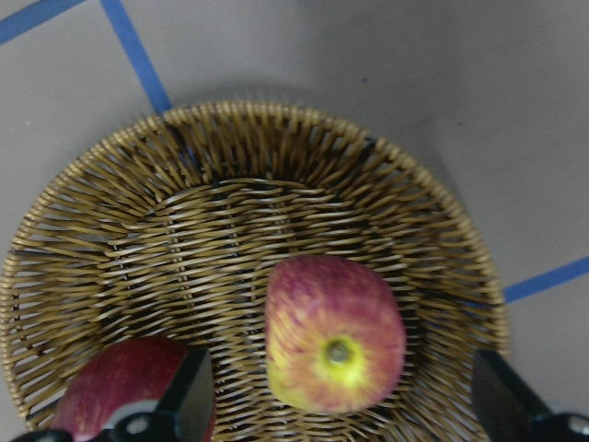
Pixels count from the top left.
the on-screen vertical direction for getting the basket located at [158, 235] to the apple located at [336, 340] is down
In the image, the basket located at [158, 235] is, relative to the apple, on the left.
